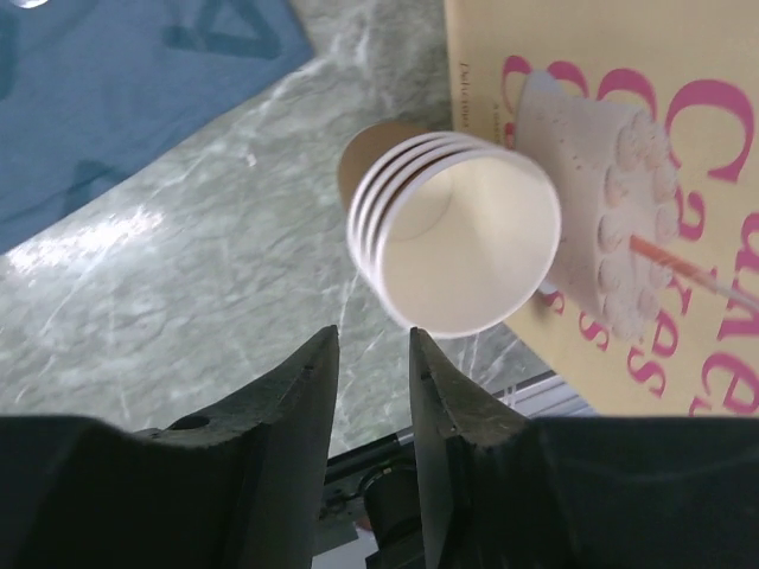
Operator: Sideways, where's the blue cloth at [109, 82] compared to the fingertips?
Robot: Roughly 13.8 centimetres left.
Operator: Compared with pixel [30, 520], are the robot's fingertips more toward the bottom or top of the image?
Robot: The robot's fingertips are nearer the top of the image than pixel [30, 520].
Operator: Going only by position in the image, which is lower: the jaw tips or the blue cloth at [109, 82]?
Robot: In the image, the jaw tips appear lower than the blue cloth at [109, 82].
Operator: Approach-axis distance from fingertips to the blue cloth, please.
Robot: Approx. 14.6 centimetres.
